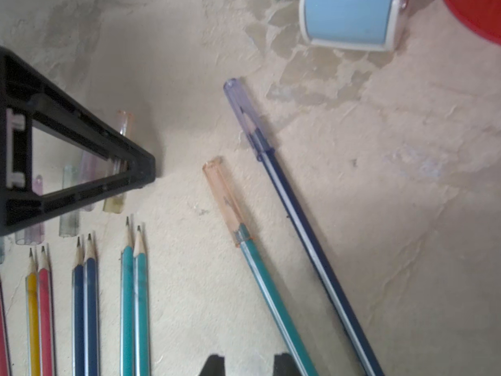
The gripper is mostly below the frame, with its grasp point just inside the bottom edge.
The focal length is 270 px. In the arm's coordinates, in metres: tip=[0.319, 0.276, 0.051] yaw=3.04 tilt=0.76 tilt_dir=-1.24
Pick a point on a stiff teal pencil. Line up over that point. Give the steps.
Stiff teal pencil: pixel (141, 298)
Going straight down, the gripper lands at: (281, 350)
Gap right in the image ≈ -0.082 m
Gap up in the image ≈ 0.020 m
Image right, in the arm's axes = (cos(yaw), sin(yaw)) = (cos(3.04), sin(3.04)) = (-0.995, 0.101)
Image up, in the arm's axes = (-sin(yaw), cos(yaw)) = (-0.101, -0.995)
Move = gap right × image right + gap up × image up = -0.082 × (-0.995, 0.101) + 0.020 × (-0.101, -0.995) = (0.080, -0.028) m
Goal = tip + move = (0.319, 0.276) + (0.080, -0.028) = (0.399, 0.248) m
Distance to move = √(0.080² + (-0.028)²) = 0.085 m
Lined up before the move (within 0.02 m)? 0.085 ≥ 0.02, so no
